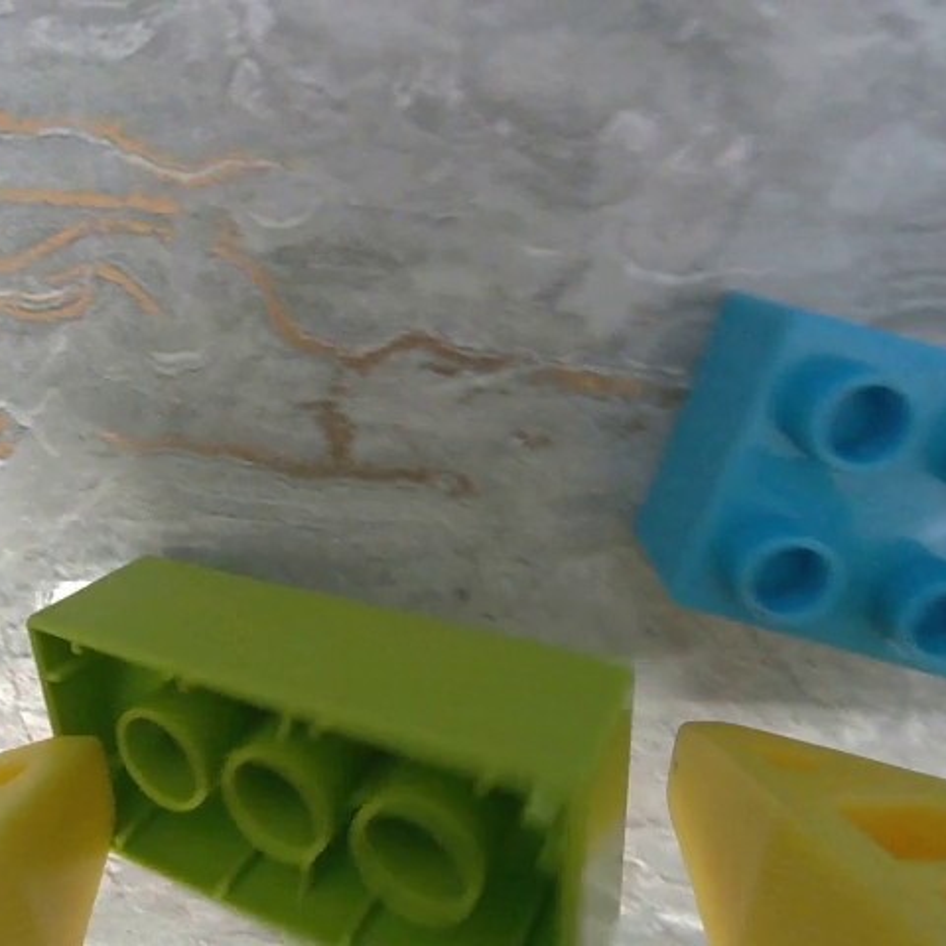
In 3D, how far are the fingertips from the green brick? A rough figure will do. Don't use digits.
Twelve millimetres

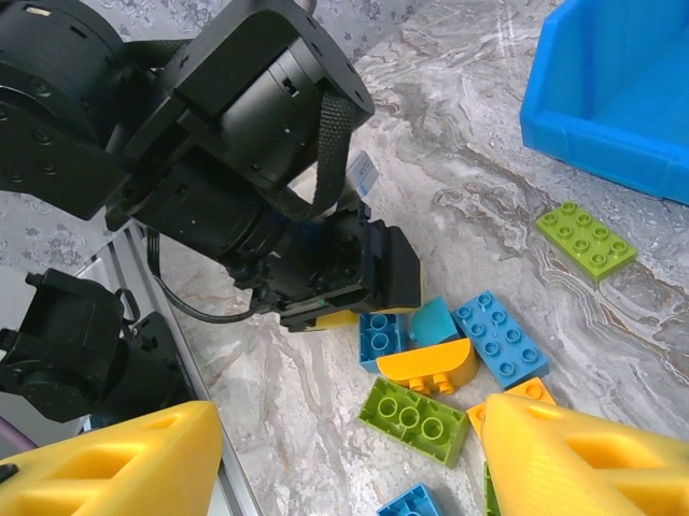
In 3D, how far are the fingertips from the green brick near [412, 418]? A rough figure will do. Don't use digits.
One hundred ninety-two millimetres

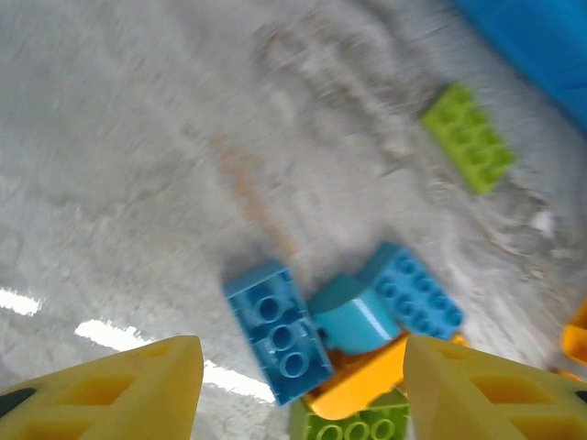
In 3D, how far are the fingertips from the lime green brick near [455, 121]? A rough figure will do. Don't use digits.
One hundred seventy-one millimetres

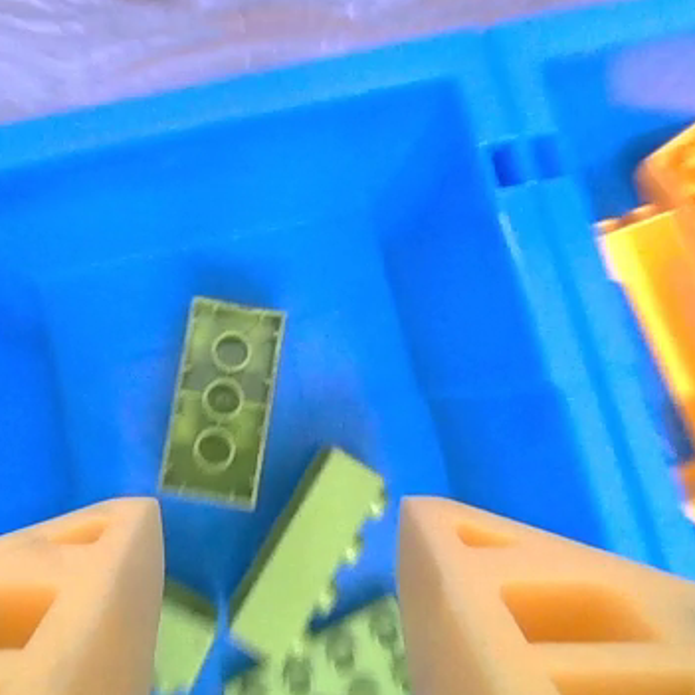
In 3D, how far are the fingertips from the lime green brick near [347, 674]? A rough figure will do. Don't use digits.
One hundred eighty-nine millimetres

